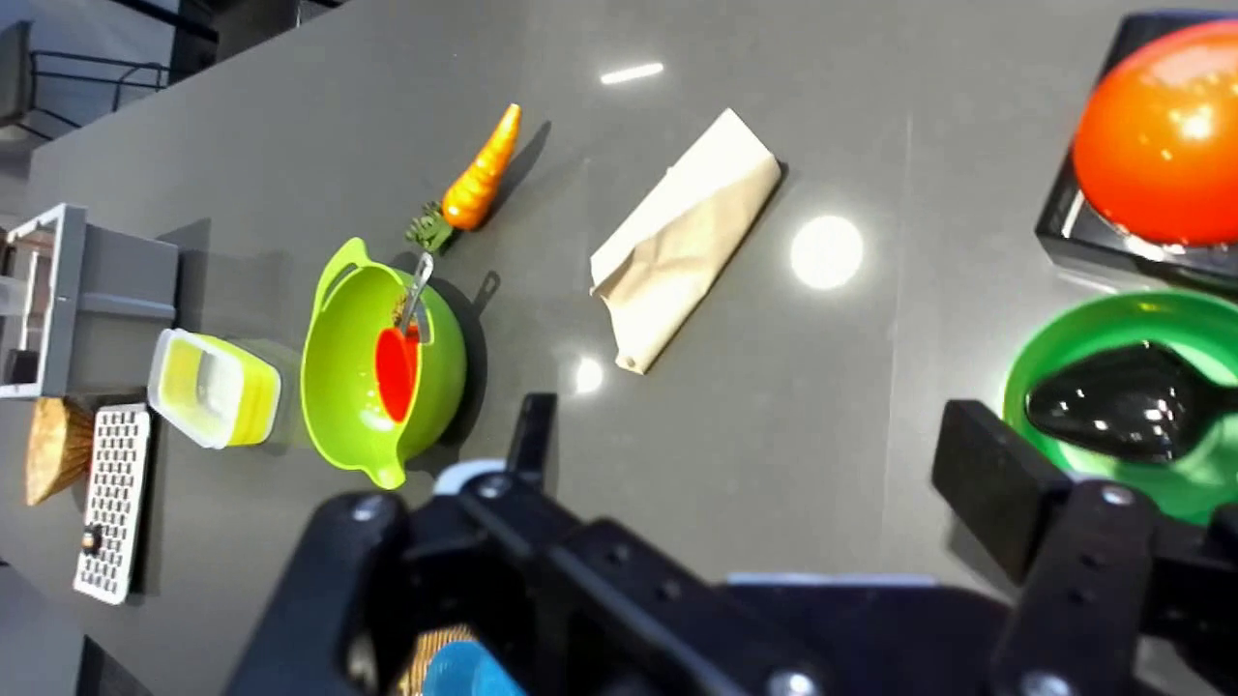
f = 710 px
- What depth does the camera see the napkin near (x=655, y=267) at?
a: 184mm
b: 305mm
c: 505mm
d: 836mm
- c
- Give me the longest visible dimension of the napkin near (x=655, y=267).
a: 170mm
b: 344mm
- a
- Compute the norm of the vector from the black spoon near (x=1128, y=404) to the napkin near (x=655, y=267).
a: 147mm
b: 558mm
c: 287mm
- c
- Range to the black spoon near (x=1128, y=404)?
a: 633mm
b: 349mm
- b
